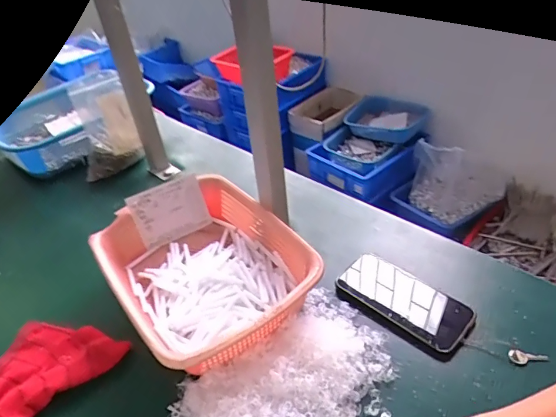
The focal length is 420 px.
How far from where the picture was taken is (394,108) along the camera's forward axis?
142.7 cm

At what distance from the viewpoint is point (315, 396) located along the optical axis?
1.414ft

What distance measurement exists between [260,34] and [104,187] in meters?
0.51

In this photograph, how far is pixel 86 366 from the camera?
48.5cm

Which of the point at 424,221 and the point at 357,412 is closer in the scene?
the point at 357,412

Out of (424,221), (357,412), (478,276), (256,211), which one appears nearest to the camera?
(357,412)

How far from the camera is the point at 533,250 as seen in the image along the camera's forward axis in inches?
50.83

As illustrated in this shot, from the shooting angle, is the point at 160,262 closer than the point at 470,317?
No

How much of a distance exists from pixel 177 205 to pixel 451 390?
0.43 meters

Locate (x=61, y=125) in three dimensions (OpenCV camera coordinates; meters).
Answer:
(-0.469, -0.179, 0.916)

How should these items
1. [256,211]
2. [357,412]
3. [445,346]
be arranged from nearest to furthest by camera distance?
[357,412] < [445,346] < [256,211]

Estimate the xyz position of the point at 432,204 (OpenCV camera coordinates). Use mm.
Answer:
(528, -15, 1445)

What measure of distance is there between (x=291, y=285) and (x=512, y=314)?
266mm

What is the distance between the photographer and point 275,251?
1.892ft

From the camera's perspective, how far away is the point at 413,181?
60.36 inches

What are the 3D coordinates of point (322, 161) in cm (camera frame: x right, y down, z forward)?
(15.6, -16.4, 148.7)

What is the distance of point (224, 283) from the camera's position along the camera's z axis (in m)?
0.55

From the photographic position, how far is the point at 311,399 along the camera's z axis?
43.1cm

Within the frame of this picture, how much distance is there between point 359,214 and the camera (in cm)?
66.6

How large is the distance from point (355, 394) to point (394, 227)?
0.27m

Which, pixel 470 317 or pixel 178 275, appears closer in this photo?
pixel 470 317

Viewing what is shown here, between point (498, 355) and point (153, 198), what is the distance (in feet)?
1.58

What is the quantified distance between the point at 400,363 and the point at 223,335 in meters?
0.20
